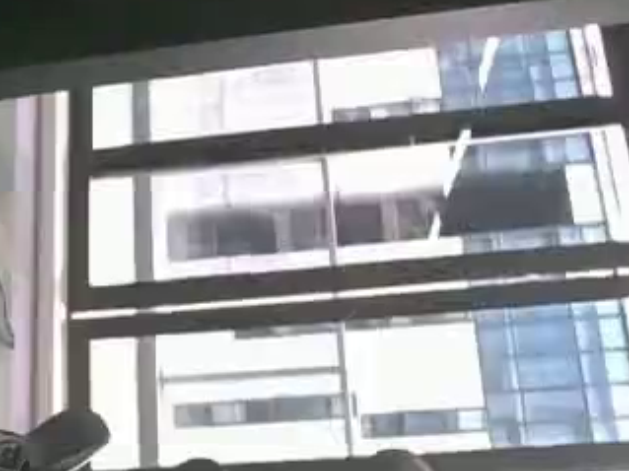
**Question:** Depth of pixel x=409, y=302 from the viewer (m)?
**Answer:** 3.04 m.

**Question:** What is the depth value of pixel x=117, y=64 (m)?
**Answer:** 0.46 m.

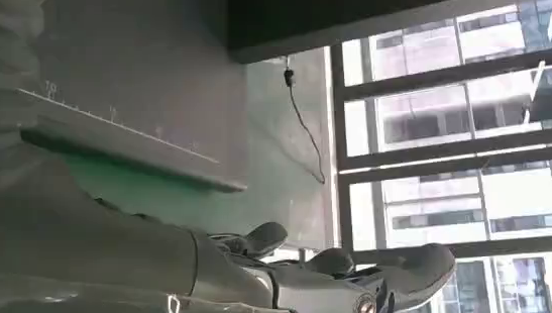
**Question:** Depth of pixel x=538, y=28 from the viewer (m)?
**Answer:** 2.82 m.

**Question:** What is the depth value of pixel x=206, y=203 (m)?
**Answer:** 0.47 m.

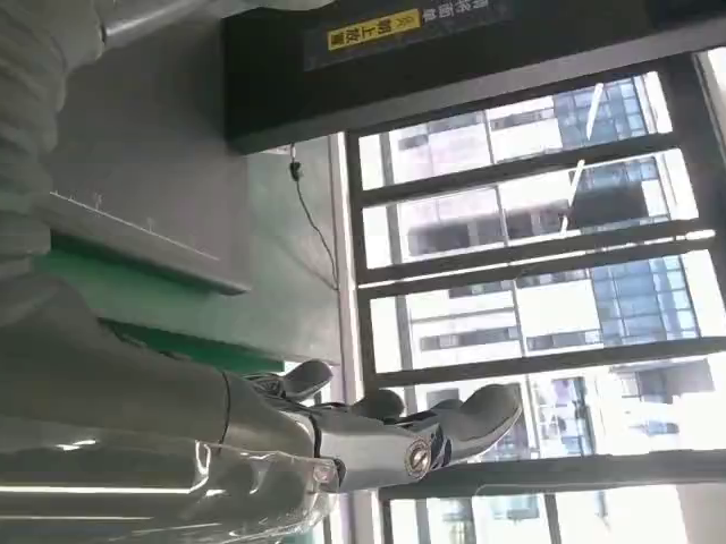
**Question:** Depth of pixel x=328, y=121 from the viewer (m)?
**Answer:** 0.48 m.

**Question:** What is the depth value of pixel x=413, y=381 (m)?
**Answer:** 3.00 m.

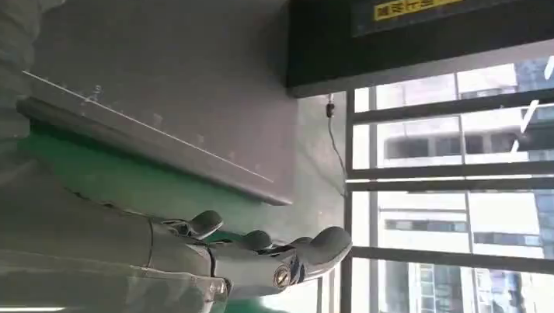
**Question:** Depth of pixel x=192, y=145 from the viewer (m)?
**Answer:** 0.27 m.

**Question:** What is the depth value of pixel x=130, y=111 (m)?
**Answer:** 0.21 m.

